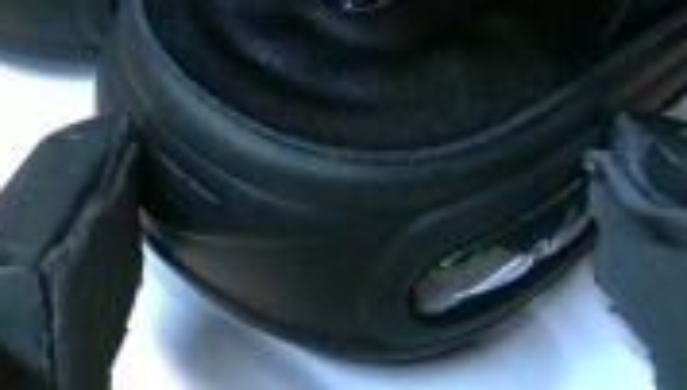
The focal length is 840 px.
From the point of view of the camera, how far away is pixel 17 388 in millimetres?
70

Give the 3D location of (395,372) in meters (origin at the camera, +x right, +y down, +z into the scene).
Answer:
(0.007, 0.025, 0.122)

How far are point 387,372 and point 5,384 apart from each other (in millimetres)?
63

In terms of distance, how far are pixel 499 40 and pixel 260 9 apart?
0.03 meters

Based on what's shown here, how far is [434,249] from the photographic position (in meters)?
0.10

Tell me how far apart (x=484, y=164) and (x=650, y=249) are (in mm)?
24

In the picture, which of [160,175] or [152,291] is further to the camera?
[152,291]

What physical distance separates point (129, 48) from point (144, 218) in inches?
0.76

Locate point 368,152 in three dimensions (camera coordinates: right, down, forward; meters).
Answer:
(0.003, -0.005, 0.101)

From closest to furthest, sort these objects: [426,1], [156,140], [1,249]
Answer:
[1,249] → [156,140] → [426,1]

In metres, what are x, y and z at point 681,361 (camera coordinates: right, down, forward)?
(0.032, 0.016, 0.084)

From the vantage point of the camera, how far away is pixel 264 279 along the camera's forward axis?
0.09 metres

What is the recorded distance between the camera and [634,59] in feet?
0.34

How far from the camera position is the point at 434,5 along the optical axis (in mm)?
113

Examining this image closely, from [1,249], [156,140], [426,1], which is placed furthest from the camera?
[426,1]

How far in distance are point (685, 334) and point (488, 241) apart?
2.4 cm

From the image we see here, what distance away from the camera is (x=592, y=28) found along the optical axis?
0.11 meters

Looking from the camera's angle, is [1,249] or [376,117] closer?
[1,249]

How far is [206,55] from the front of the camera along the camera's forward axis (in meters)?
0.09

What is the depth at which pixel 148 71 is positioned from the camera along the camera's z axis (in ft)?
0.29

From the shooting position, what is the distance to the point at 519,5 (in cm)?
11.4

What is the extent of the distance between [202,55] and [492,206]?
0.131ft

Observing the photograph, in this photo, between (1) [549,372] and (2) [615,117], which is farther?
(1) [549,372]
